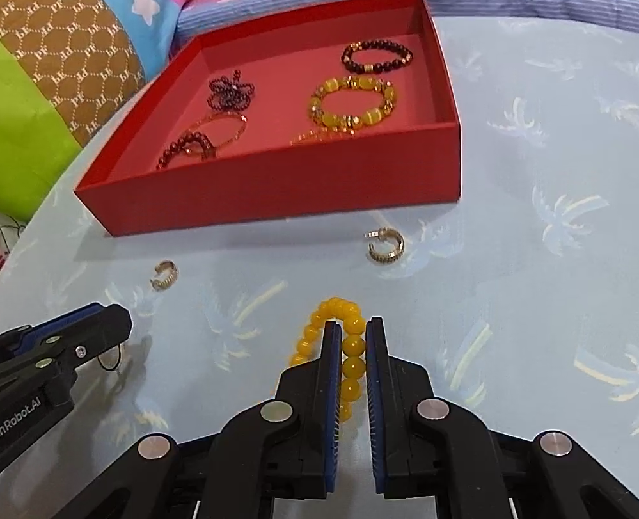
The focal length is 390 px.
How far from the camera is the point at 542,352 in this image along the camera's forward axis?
14.3 centimetres

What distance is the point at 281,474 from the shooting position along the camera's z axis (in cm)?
6.9

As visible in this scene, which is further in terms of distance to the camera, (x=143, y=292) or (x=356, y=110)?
(x=356, y=110)

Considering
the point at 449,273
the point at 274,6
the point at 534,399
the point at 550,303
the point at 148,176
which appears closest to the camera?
the point at 534,399

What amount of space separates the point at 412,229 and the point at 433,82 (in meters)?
0.13

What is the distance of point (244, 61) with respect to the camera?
381mm

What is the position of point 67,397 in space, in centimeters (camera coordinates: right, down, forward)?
(-7.8, 4.3, 9.9)

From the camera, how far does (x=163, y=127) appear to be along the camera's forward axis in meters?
0.32

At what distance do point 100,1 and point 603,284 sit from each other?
0.57 m

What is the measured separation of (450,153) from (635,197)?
0.380 ft

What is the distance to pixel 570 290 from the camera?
0.15 meters

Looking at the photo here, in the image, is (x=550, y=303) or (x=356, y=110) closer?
(x=550, y=303)

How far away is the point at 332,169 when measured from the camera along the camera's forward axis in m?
0.19

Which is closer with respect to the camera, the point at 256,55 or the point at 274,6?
the point at 256,55

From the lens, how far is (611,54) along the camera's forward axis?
251 mm

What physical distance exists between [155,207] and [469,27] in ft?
1.09

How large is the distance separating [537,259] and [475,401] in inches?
2.96

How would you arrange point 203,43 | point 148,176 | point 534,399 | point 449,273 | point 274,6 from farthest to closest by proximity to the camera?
1. point 274,6
2. point 203,43
3. point 148,176
4. point 449,273
5. point 534,399

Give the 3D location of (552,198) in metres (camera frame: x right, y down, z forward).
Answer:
(0.124, -0.031, 0.184)

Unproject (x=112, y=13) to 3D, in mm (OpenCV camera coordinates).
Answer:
(-271, -302, 381)

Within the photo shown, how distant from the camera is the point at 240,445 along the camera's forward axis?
0.07 meters

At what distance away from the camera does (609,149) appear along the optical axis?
0.19 metres

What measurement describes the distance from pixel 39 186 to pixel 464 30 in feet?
1.54
